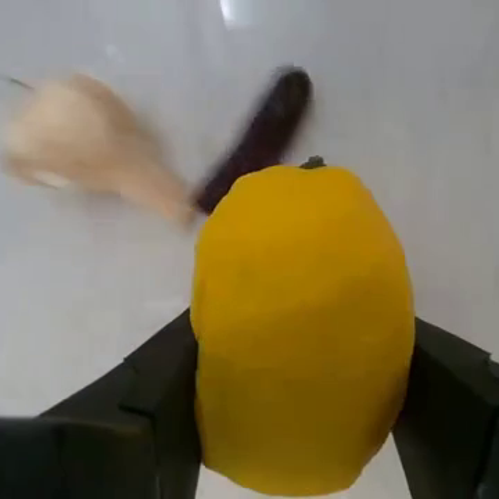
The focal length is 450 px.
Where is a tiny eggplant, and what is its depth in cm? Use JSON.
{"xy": [257, 132], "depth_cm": 15.2}
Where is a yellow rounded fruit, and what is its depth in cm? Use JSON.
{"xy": [302, 326], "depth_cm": 7.6}
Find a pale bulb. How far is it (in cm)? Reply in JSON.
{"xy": [83, 139], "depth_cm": 14.0}
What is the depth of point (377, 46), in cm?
16.4
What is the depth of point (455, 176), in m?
0.160
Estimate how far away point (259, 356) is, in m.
0.077
